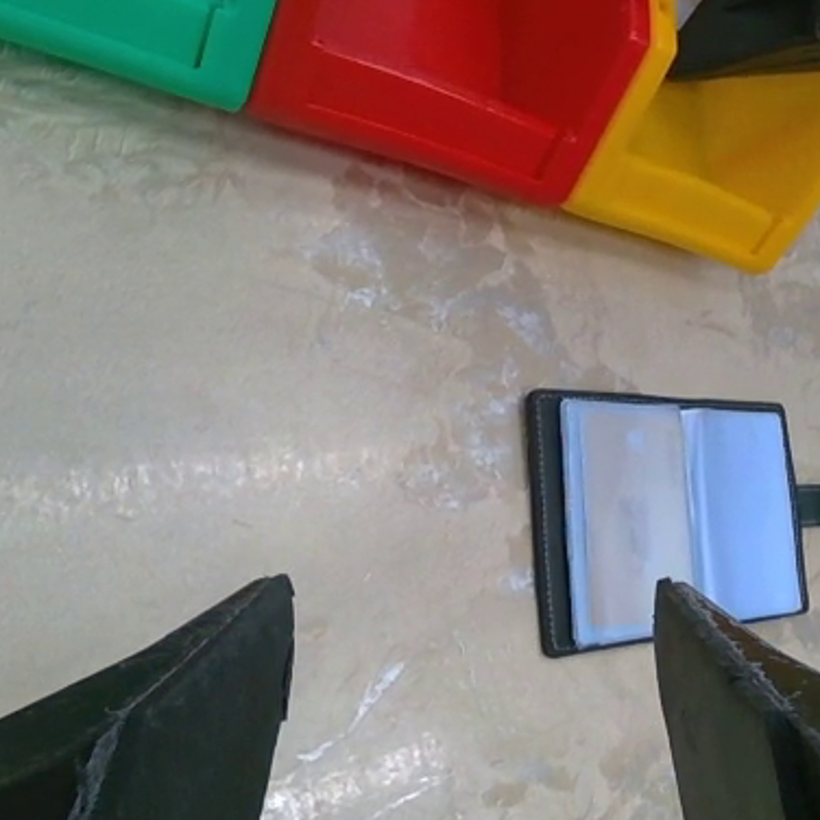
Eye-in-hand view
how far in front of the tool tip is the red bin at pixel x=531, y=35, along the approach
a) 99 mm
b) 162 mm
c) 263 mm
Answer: c) 263 mm
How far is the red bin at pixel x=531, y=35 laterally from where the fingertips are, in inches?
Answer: 0.6 in to the right.
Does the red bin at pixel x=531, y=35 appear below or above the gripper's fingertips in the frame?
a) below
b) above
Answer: b) above
